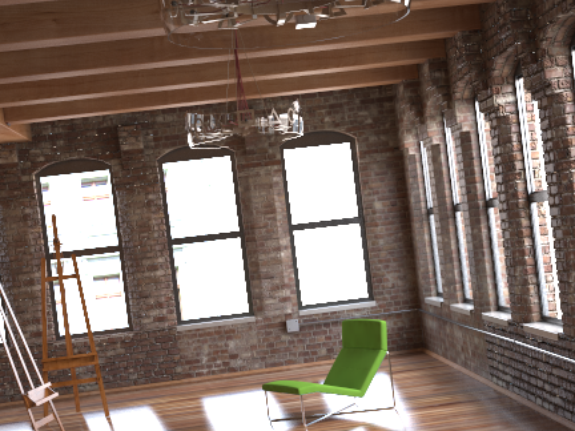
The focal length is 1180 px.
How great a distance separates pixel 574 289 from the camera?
26.7 feet

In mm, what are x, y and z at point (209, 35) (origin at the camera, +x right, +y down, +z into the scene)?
(-265, -617, 4078)

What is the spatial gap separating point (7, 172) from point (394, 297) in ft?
16.0

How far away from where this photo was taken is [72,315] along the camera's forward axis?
47.0 feet

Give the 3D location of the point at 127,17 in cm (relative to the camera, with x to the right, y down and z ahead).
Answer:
(-107, -132, 801)

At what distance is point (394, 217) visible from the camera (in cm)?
1446

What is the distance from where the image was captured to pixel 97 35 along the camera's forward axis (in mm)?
8022

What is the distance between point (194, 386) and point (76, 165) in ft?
10.0

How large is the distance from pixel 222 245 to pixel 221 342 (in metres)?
1.19

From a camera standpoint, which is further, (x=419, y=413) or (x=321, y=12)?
(x=419, y=413)

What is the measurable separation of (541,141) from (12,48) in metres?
4.00

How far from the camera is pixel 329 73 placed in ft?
41.1

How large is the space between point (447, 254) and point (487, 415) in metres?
3.36

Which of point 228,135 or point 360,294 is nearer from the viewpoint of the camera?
point 228,135

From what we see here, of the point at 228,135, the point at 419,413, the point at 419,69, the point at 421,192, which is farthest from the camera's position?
the point at 421,192

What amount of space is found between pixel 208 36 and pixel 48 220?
1064cm

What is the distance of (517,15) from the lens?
8.19 metres

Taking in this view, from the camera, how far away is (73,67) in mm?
9436

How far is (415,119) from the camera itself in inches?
502

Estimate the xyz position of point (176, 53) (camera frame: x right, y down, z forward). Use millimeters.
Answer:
(-882, -1286, 9490)

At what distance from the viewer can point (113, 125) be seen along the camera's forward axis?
14209mm

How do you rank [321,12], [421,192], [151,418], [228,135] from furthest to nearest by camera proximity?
[421,192] → [151,418] → [228,135] → [321,12]
